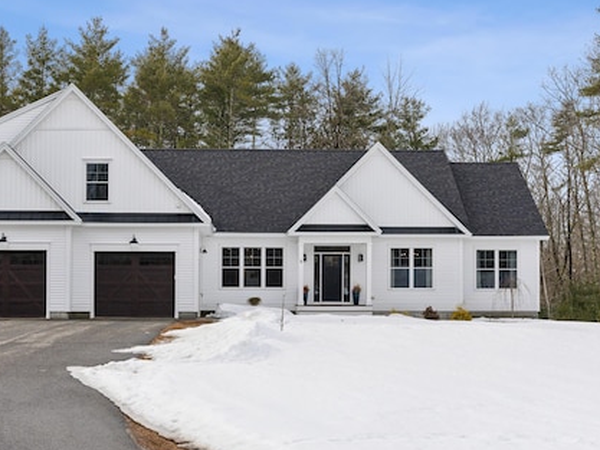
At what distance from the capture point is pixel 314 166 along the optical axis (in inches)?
1206

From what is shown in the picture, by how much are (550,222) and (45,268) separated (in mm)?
30409

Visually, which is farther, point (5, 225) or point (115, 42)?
point (115, 42)

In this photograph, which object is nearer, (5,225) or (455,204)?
(5,225)

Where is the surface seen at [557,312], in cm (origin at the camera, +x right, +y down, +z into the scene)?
(959, 326, 3047)

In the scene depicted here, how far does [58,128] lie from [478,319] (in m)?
15.3

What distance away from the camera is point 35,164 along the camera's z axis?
25.5 m

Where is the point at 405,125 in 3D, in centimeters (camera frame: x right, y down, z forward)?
(606, -575, 4623)

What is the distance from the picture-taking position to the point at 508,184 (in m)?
31.0

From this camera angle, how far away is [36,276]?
966 inches

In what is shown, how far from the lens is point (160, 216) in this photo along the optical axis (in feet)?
83.3

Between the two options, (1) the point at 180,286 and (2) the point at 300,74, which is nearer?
(1) the point at 180,286

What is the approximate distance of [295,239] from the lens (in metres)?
27.5

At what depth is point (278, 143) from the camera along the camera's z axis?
46108 mm

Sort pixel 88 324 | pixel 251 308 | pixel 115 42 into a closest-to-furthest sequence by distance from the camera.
pixel 88 324 → pixel 251 308 → pixel 115 42

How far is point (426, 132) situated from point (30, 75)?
2347cm

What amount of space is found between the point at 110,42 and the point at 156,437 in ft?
128

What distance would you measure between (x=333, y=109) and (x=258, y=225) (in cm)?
1924

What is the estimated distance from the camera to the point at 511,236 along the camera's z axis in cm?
2849

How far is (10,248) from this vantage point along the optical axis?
957 inches

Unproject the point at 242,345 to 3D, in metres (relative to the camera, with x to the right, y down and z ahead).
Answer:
(-1.05, 2.20, 14.50)

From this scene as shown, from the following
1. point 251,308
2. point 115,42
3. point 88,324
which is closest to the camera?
point 88,324

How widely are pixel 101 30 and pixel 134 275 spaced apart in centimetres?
2392
